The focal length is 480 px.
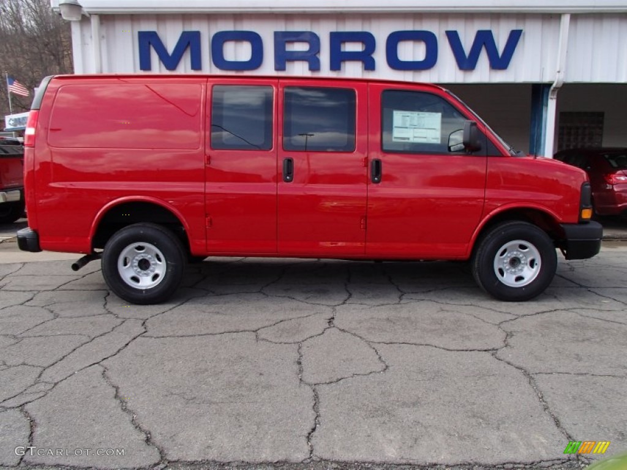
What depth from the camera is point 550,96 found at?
8883 millimetres

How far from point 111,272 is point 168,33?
18.5 feet

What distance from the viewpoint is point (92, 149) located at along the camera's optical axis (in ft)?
14.9

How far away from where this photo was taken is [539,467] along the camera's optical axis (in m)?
2.40

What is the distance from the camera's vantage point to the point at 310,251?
478 centimetres

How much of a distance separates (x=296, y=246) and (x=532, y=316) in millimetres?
2340

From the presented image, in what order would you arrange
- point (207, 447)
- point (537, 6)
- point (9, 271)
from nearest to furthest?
point (207, 447) → point (9, 271) → point (537, 6)

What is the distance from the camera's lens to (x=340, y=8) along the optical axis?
8.37 metres

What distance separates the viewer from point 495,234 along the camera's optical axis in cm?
471

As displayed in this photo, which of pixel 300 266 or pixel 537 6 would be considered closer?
pixel 300 266

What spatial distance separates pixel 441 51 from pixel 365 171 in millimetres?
5263

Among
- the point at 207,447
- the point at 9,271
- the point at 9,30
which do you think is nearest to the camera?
the point at 207,447

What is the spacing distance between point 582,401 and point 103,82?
479 cm

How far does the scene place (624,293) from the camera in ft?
17.2

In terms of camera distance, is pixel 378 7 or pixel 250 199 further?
pixel 378 7

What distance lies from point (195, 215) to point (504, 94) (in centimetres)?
1127

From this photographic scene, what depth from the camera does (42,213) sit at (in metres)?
4.60

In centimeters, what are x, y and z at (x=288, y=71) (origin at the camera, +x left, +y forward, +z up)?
(47, 877, 300)

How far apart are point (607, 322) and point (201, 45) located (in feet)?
25.2

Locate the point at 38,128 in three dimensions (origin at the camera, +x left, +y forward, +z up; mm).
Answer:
(2617, 4527, 1016)

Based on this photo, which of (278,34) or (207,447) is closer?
(207,447)

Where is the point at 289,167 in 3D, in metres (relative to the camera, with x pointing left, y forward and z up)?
(0.23, 4.61, 0.66)

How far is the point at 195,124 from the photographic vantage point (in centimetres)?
459
